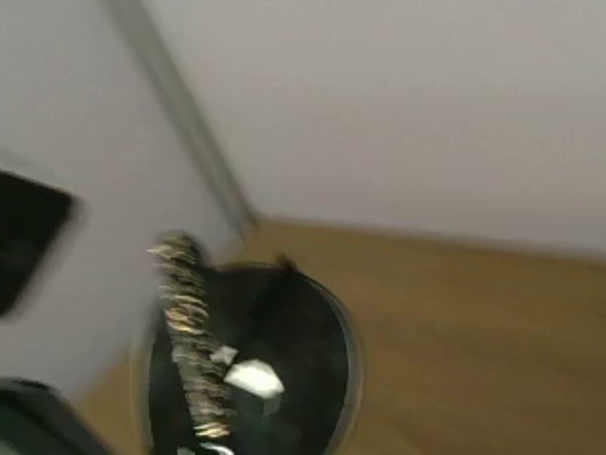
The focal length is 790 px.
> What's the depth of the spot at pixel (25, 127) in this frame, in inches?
30.9 in
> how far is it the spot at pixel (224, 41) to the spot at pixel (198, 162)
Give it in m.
0.167 m
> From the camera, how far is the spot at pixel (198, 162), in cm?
92.3 cm
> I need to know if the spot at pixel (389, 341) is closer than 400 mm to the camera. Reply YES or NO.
NO
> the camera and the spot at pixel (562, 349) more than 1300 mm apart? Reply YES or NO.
NO
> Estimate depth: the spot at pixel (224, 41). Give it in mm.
806 mm
